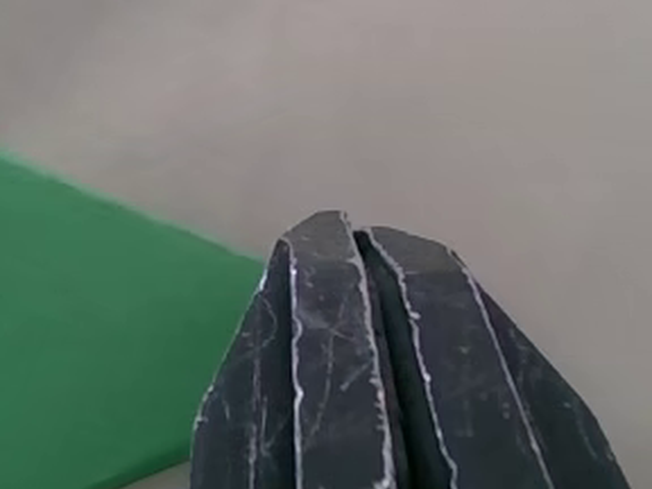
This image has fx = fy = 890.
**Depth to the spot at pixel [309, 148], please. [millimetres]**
Maybe 123mm.

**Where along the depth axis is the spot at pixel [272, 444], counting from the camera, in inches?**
The spot at pixel [272, 444] sits about 2.5in away.

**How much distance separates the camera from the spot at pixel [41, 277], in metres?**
I'd estimate 0.107m.

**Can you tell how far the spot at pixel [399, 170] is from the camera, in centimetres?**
The depth is 12.2cm.

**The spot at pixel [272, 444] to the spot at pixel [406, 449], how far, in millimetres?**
Approximately 9mm.

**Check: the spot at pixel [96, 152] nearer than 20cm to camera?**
Yes.

